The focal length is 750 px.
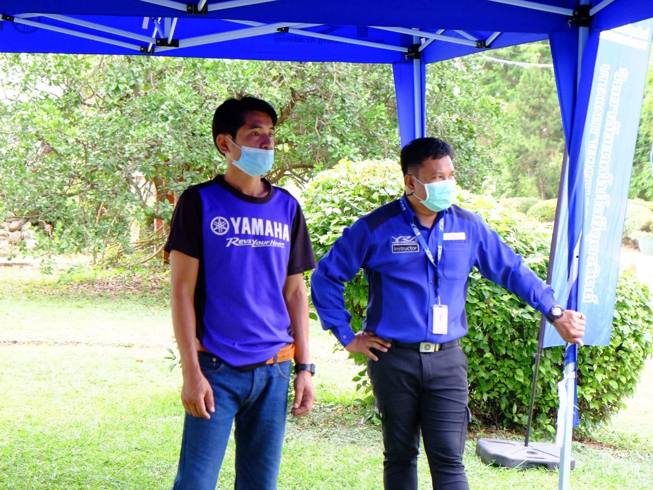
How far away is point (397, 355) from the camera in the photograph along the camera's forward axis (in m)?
3.00

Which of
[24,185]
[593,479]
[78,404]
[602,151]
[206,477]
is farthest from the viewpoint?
[24,185]

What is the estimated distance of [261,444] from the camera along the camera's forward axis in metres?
2.48

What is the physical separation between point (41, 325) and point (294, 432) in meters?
6.58

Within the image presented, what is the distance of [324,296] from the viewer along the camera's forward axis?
10.5 feet

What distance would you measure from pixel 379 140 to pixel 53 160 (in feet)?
16.2

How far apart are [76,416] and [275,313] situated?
4.39m

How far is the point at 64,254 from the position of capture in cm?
1185

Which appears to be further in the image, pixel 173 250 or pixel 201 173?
pixel 201 173

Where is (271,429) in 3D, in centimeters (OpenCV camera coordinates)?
(-18, 61, 248)

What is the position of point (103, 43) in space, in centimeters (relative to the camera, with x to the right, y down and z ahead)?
(-146, -132, 491)

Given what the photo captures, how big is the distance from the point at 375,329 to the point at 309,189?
294 cm

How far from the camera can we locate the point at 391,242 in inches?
120

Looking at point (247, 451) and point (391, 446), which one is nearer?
point (247, 451)

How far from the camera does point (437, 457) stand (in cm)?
298

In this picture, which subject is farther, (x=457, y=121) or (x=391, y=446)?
(x=457, y=121)

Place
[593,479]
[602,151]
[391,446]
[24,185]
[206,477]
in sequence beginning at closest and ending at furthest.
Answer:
[206,477]
[391,446]
[602,151]
[593,479]
[24,185]

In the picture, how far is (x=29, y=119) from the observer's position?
36.1 ft

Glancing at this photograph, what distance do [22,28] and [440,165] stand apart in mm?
2988

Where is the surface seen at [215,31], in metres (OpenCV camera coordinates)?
(-0.70, -1.35, 4.73)

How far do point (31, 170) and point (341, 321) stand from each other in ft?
30.8

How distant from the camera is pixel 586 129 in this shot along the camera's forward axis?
3.67 meters

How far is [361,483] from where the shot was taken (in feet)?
14.9
